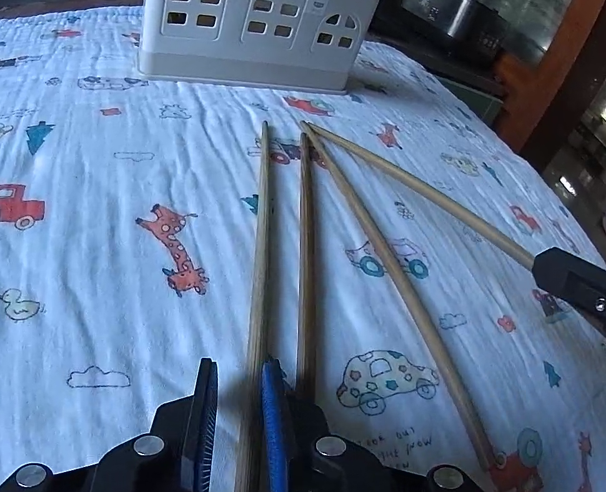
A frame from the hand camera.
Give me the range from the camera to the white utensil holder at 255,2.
Depth: 9.8 in.
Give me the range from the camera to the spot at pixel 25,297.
Depth: 4.7 in.
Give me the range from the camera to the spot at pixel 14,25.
Depth: 11.9 in.
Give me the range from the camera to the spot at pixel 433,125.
Depth: 15.1 in.
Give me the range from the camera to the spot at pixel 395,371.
Depth: 6.1 in.
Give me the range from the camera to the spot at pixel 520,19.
Depth: 37.4 in.
